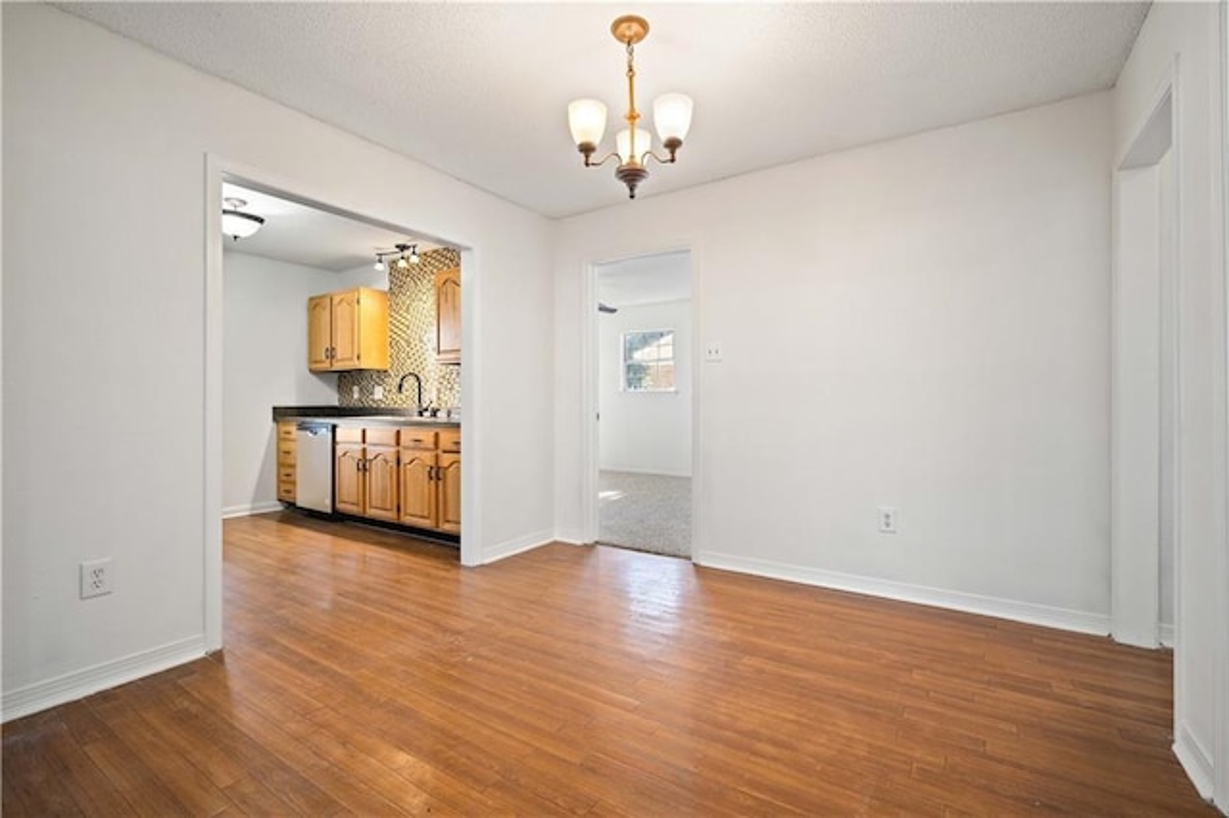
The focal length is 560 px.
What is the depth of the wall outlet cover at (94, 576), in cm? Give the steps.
Edge pixels: (96, 559), (96, 597)
Real size: about 14.4 cm
Size in pixels = 597 - 559 = 38 px
Depth = focal length * real size / size in pixels = 560 * 14.4 / 38 = 212.2 cm
